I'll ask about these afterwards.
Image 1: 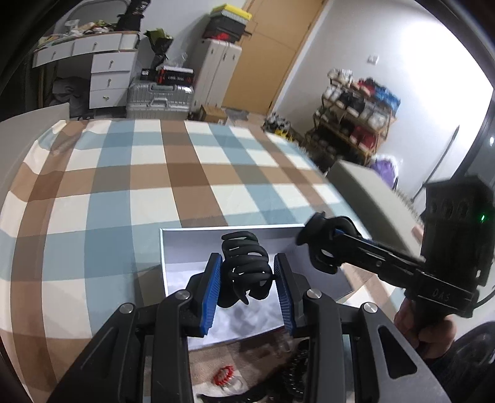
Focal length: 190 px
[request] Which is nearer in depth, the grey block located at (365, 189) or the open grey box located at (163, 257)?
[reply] The open grey box
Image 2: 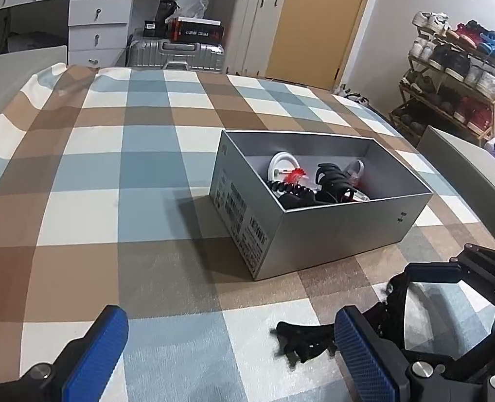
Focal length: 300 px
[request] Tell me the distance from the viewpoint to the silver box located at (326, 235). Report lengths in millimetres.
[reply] Approx. 203 mm
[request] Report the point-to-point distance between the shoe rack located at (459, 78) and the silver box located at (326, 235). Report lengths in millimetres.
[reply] Approx. 1595 mm
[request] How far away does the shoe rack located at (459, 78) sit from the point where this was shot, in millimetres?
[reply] Approx. 1184 mm
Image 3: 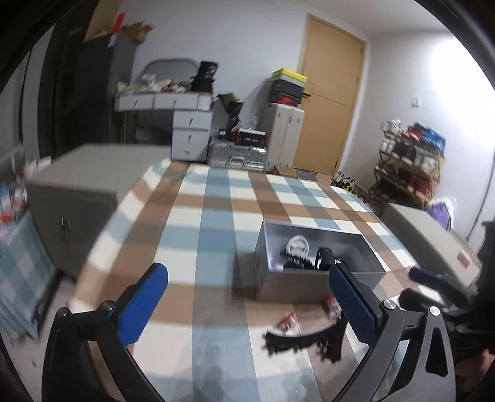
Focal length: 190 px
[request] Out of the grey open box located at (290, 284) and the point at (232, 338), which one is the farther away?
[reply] The grey open box located at (290, 284)
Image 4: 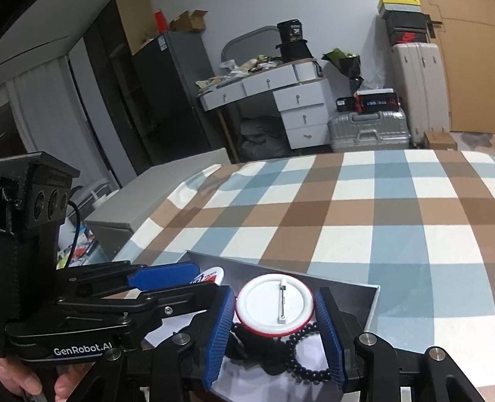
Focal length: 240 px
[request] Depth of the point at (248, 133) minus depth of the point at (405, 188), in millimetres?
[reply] Approx. 1679 mm
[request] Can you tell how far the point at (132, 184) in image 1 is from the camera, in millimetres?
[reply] Approx. 241 mm
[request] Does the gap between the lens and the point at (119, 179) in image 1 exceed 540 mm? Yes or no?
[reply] No
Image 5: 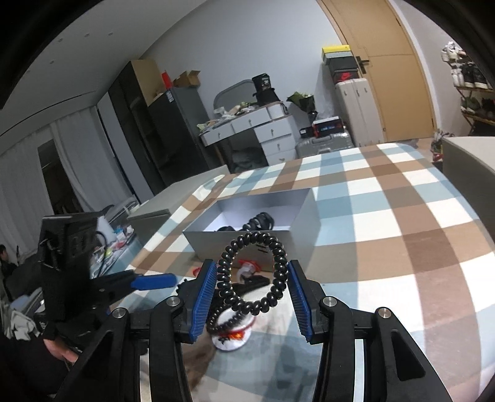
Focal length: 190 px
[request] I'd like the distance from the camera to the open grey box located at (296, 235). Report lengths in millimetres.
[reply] Approx. 192 mm
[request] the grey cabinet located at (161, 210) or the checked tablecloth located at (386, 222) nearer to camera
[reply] The checked tablecloth
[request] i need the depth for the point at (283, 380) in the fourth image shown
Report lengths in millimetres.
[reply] Approx. 141 mm
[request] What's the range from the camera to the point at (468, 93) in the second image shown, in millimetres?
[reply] Approx. 1214 mm
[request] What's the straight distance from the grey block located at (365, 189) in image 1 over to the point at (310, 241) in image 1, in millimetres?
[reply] Approx. 432 mm
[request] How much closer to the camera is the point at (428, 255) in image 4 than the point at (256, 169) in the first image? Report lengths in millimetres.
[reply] 206 mm
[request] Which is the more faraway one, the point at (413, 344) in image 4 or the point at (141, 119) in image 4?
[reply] The point at (141, 119) in image 4
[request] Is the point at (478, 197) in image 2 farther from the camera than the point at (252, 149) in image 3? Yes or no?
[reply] No
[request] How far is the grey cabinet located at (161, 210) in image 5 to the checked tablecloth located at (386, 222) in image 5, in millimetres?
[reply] Approx. 599 mm
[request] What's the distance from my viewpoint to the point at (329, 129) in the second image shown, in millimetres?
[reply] Approx. 472 mm
